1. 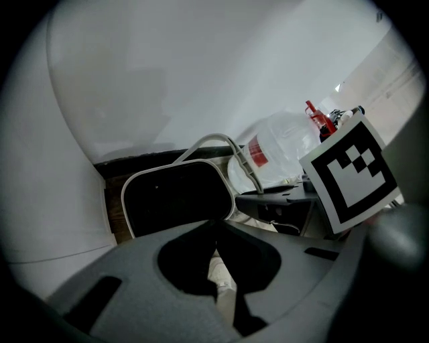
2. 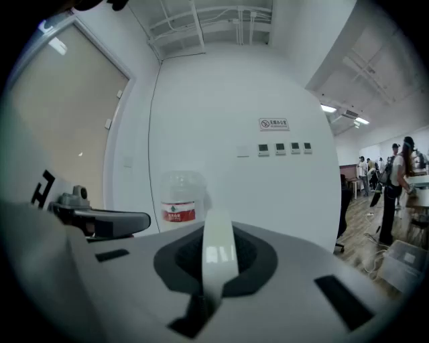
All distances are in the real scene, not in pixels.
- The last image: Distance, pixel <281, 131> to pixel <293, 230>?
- About 768 mm.
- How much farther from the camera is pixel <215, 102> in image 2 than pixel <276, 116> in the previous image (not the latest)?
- 417 mm.
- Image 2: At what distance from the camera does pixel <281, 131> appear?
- About 690 mm.
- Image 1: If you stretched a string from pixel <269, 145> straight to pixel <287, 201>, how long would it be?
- About 331 mm.
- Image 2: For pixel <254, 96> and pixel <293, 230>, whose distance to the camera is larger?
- Pixel <254, 96>.
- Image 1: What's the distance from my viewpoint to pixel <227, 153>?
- About 609 mm.
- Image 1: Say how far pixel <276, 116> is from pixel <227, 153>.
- About 332 mm.
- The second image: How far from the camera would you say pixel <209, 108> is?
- About 790 mm.
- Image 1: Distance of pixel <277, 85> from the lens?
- About 264 mm.
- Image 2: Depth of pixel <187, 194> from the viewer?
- About 492 mm.
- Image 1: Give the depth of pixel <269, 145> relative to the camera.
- About 356 mm.
